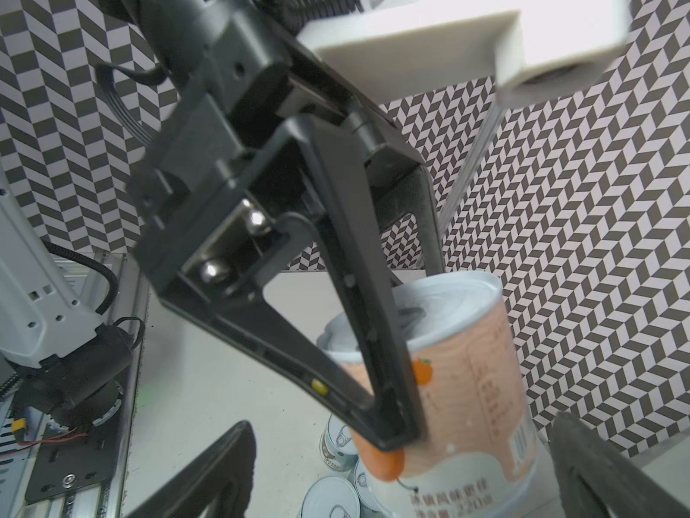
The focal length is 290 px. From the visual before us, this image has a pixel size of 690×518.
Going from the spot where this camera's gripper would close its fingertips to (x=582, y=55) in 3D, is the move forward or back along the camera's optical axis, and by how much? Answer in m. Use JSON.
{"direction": "back", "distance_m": 0.021}

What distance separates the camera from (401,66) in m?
0.100

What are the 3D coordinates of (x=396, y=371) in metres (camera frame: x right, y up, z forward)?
(0.014, -0.029, 0.075)

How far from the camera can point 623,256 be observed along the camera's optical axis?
45.6 cm

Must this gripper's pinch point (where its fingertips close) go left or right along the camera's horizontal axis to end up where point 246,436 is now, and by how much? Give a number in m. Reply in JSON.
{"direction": "left", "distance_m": 0.046}

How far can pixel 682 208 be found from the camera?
1.267ft

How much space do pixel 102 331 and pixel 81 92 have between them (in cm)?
37.2

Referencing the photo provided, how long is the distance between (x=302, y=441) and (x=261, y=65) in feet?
1.679

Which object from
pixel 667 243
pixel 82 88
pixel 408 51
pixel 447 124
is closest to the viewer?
pixel 408 51

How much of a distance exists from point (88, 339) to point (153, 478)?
0.615ft

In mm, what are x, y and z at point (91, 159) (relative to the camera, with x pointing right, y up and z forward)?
(-427, 158, 593)

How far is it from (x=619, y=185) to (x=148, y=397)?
86.3 centimetres

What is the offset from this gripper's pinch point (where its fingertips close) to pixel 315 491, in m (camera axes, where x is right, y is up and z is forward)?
(-0.052, -0.226, 0.280)

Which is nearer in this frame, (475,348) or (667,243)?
(475,348)

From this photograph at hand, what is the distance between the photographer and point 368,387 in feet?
0.283

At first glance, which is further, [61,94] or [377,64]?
[61,94]

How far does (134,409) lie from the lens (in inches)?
18.47

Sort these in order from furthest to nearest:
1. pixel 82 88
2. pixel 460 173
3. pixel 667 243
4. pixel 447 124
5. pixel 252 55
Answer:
pixel 460 173 → pixel 447 124 → pixel 82 88 → pixel 667 243 → pixel 252 55

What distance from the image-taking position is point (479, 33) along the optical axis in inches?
3.24

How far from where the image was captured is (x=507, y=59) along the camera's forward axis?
0.270 ft

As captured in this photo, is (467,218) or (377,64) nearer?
(377,64)

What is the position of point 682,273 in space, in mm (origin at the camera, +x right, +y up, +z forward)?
(541, -18, 380)

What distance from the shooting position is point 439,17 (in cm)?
8.0

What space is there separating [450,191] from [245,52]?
0.837 m

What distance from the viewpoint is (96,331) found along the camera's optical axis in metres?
0.379

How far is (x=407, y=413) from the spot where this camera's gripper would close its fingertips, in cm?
2.0
